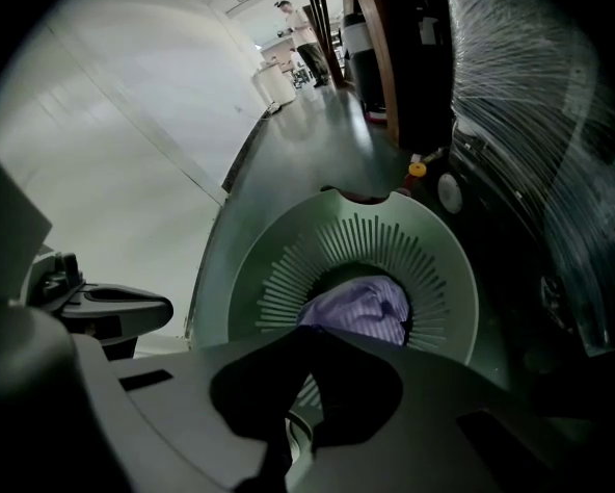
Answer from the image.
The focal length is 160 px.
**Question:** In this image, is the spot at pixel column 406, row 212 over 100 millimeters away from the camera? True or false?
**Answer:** True.

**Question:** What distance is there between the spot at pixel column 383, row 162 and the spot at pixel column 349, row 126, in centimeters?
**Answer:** The distance is about 54.6 centimeters.

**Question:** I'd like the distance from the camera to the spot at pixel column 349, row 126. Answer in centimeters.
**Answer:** 94.2 centimeters from the camera.

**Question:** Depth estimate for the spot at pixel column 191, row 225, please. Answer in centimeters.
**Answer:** 81.4 centimeters from the camera.

